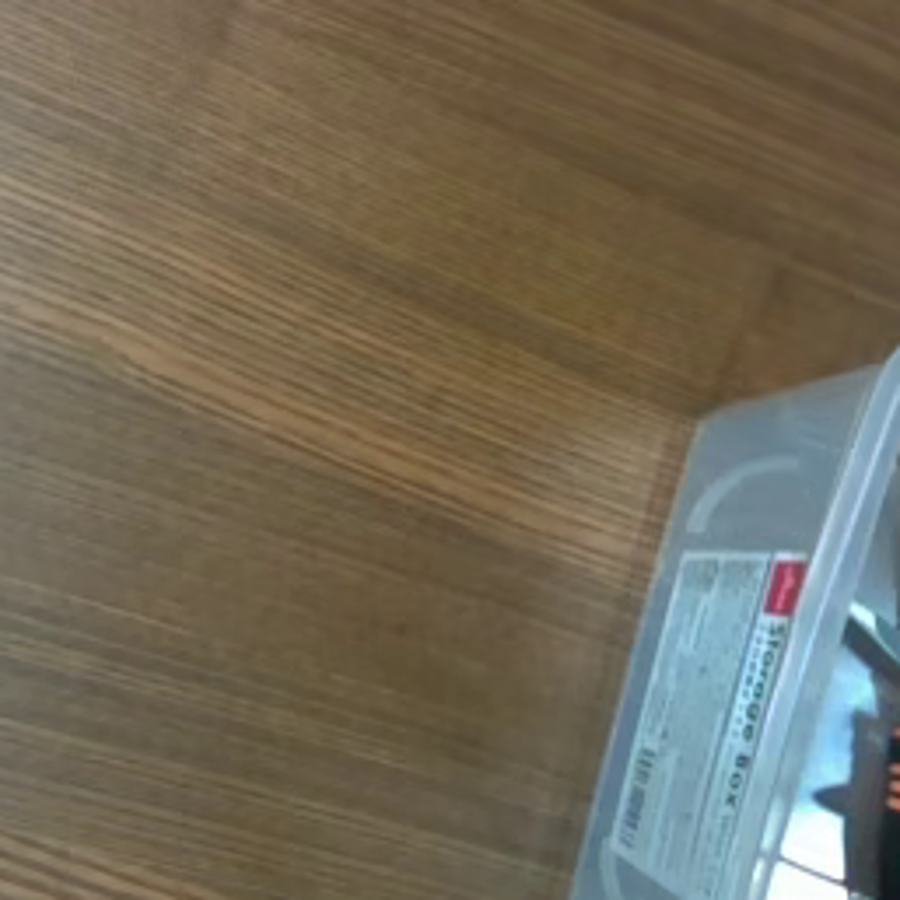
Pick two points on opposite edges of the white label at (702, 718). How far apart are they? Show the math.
Physical size ≈ 7.8 cm
Edges: (660, 881), (745, 556)
Size in the image = sqrt((745 - 660)^2 + (881 - 556)^2) = 336 px
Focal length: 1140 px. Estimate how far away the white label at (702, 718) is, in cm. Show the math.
Depth = focal length * physical size / size in the image = 1140 * 7.8 / 336 = 26.5 cm
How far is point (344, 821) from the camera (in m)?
0.314
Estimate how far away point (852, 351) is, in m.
0.325
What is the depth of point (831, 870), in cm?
33.9
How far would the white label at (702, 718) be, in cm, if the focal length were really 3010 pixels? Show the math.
Depth = focal length * physical size / size in the image = 3010 * 7.8 / 336 = 69.9 cm
